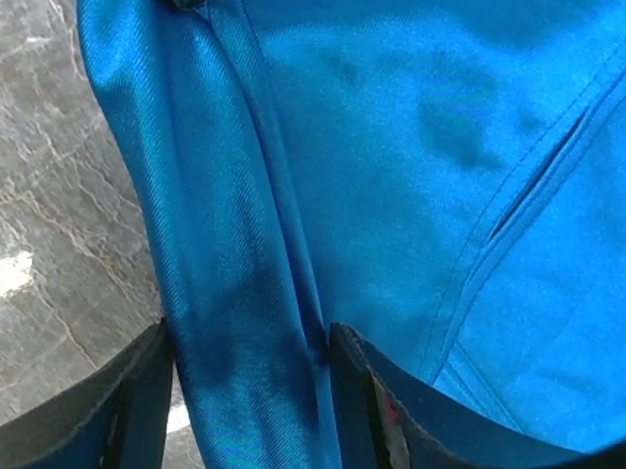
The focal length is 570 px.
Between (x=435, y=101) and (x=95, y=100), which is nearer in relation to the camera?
(x=95, y=100)

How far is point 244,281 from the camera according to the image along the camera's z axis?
5.40 inches

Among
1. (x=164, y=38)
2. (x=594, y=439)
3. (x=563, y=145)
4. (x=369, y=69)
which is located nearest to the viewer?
(x=164, y=38)

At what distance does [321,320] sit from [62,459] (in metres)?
0.094

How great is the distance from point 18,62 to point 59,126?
0.62 inches

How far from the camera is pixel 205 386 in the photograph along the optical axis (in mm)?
140

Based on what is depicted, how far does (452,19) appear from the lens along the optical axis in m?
0.149

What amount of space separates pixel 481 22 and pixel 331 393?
0.342 feet

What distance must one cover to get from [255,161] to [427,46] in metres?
0.054

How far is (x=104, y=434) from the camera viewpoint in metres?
0.082

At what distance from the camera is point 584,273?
194 millimetres

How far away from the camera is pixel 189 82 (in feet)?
0.414

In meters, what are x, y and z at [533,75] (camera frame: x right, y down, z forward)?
(0.059, -0.043, 0.161)

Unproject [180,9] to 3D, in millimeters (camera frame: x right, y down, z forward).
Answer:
(-28, -48, 121)

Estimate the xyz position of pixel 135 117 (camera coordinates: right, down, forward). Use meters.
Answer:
(-0.038, -0.025, 0.121)

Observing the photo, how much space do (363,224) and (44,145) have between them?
0.270 ft

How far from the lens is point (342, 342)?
131mm

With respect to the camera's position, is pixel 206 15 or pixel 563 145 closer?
pixel 206 15

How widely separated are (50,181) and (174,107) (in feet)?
0.114

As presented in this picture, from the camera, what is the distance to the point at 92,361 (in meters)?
0.145

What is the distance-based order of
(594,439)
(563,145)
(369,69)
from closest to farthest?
(369,69), (563,145), (594,439)

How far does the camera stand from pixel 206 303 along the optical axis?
0.445 feet

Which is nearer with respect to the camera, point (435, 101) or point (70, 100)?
point (70, 100)
